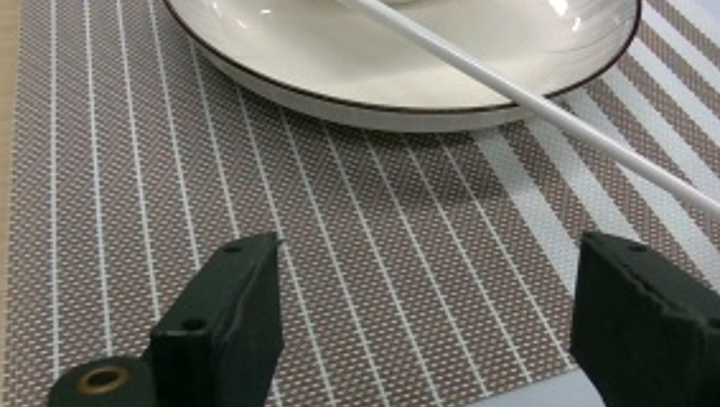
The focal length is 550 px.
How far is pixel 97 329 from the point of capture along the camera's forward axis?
149 millimetres

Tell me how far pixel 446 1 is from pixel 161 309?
0.565 ft

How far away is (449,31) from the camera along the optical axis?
229mm

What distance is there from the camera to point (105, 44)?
22.8 centimetres

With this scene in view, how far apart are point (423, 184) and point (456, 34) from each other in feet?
0.256

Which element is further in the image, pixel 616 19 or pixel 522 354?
pixel 616 19

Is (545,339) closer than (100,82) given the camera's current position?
Yes

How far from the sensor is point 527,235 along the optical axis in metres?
0.174

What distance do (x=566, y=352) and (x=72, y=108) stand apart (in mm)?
185

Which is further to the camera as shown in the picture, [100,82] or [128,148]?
[100,82]

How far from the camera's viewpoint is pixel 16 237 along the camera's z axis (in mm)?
167

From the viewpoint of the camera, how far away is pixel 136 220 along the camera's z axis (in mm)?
172

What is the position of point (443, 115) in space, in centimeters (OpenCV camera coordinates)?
(2.5, -2.5, 16.2)

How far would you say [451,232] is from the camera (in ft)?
0.567

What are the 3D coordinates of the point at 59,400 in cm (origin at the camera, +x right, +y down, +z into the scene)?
(-3.4, 2.2, 6.2)

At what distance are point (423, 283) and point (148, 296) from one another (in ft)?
0.256

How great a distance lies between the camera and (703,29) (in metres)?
0.256

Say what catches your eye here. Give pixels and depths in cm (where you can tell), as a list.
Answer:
- striped placemat (354, 242): 16.9 cm
- saucer (405, 41)
